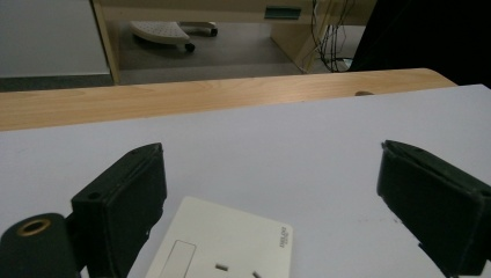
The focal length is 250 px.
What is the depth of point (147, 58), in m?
1.546
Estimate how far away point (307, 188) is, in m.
0.241
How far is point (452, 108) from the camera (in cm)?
39.0
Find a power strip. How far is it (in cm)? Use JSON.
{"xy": [224, 246], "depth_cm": 16.5}
